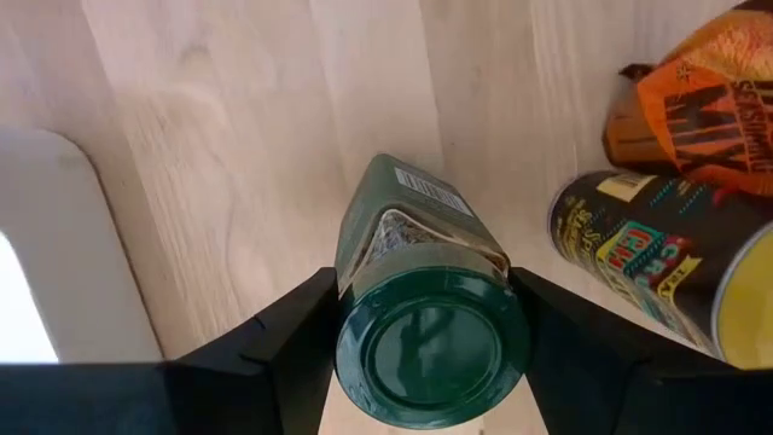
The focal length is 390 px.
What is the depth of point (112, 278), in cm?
17.6
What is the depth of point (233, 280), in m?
0.195
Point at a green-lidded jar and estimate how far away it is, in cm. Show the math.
Location: (433, 349)
Endpoints: (341, 291), (511, 291)
Size in pixels = 511 - 341 = 170 px
Real size ~ 3.8 cm
Distance from the camera = focal length * real size / size in pixels = 390 * 3.8 / 170 = 8.7 cm
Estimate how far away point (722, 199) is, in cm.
11.5
